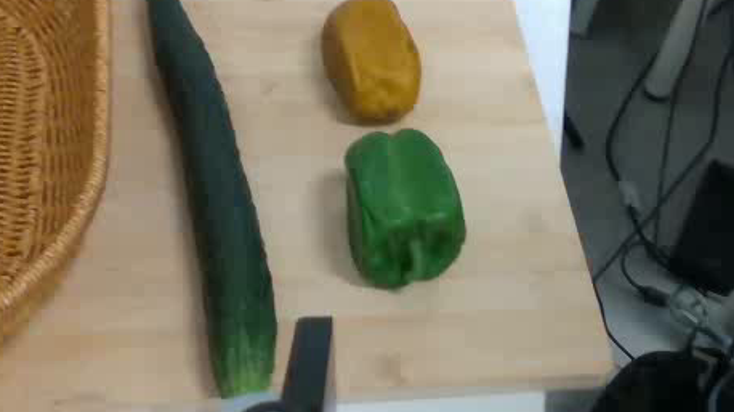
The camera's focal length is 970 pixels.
- Someone meant to say 'the left one' of the green pepper at pixel column 407, row 225 and the cucumber at pixel column 225, row 225, as the camera sees them, but said 'the right one' by mistake. Which did they intend, the green pepper at pixel column 407, row 225 or the cucumber at pixel column 225, row 225?
- The cucumber
- Is this statement true or false: the cucumber at pixel column 225, row 225 is not to the left of the green pepper at pixel column 407, row 225?
- False
